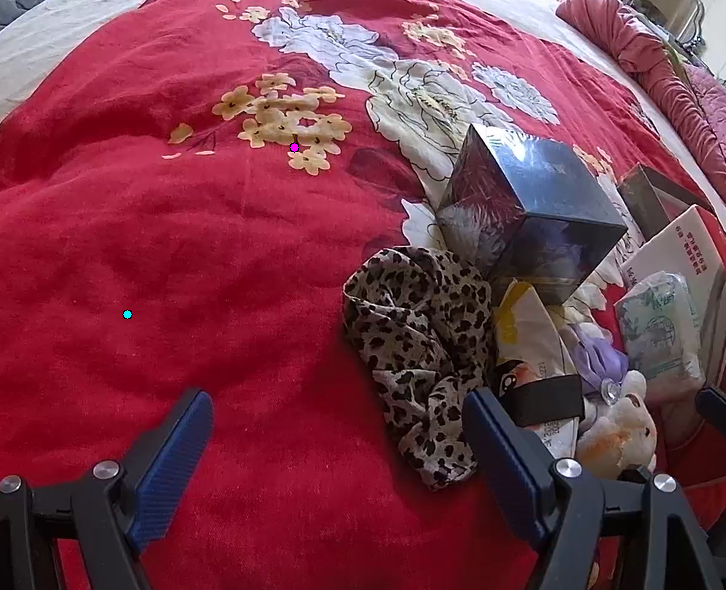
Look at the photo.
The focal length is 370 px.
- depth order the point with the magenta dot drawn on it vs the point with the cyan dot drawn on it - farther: The point with the magenta dot drawn on it
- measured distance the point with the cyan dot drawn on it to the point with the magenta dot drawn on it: 135 mm
